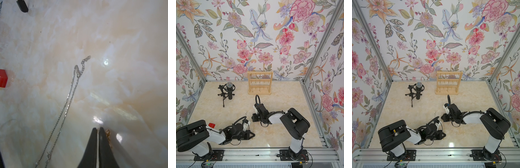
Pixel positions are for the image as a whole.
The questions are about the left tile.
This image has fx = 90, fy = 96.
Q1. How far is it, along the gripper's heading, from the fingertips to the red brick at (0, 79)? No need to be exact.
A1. Roughly 7 in.

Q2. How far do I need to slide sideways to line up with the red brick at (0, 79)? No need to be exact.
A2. Left by 11 in.

